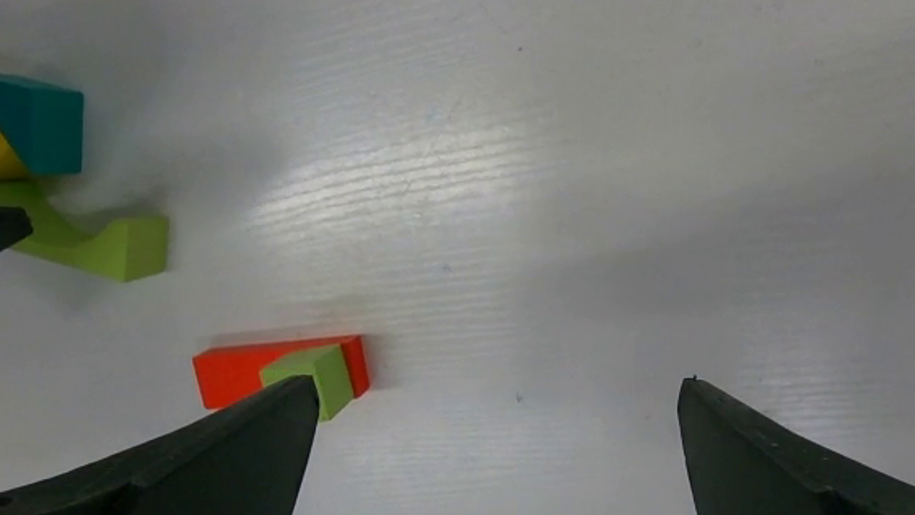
Query: If a sheet were pulled sideways across the picture so it covered the yellow block at pixel (4, 165) before the red block at pixel (228, 369), which side would it come from, left or right?
Result: left
Query: Suppose a detector swapped the horizontal pixel positions of the yellow block at pixel (4, 165) and the red block at pixel (228, 369), with x growing rightward. Would the x-value it gives the yellow block at pixel (4, 165) be too large or too small?
Result: too large
Query: Reading the photo row by row from the bottom, which of the green curved block at pixel (126, 250) or the yellow block at pixel (4, 165) would you reach first?
Result: the green curved block
Query: If the green curved block at pixel (126, 250) were moved to the opposite side of the gripper, would it then be to the left of the gripper from the camera's view?
Result: no
Query: From the camera's view, which side of the gripper is the green curved block at pixel (126, 250) on, left or right?
Result: left
Query: Going from the top of the image toward the bottom, which do you get to later: the red block at pixel (228, 369) or the green curved block at pixel (126, 250)?
Result: the red block
